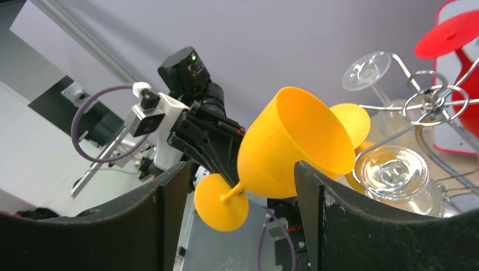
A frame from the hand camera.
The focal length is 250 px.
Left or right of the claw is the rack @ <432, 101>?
Right.
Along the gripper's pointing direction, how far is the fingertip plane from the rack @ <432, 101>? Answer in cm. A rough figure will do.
11 cm.
